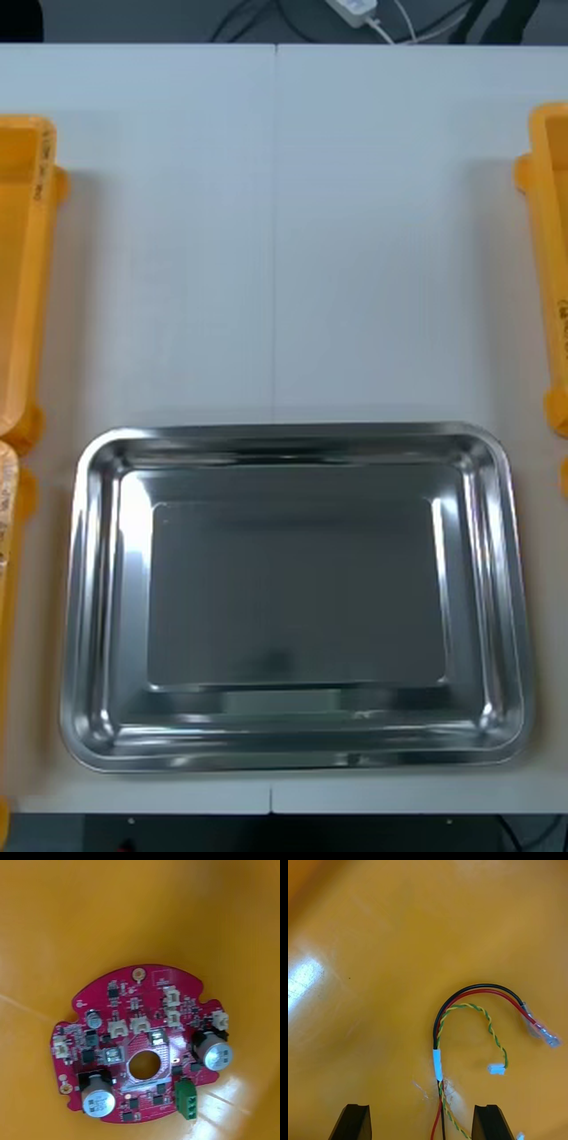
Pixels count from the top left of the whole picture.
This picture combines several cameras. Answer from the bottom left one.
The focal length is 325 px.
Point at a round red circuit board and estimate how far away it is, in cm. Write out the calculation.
Location: (144, 1043)
Edges: (51, 1051), (227, 1037)
Span in pixels = √((227 − 51)² + (1051 − 1037)²) = 177 px
True span ≈ 8.8 cm
Distance from the camera = focal length × true span ÷ span in pixels = 325 × 8.8 ÷ 177 = 16.2 cm
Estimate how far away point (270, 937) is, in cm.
18.2
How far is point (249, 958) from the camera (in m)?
0.182
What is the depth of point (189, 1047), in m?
0.174
